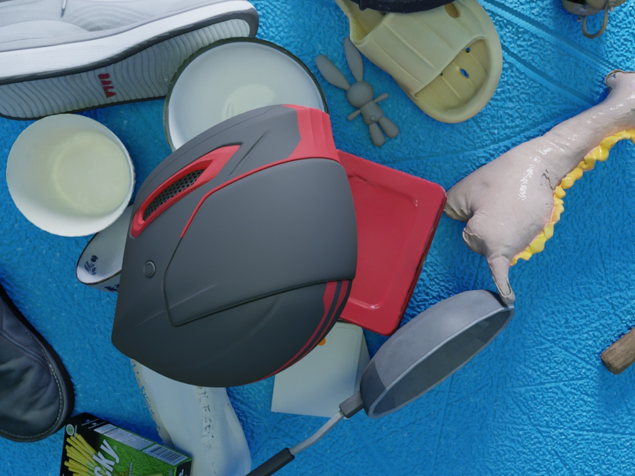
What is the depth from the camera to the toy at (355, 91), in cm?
62.4
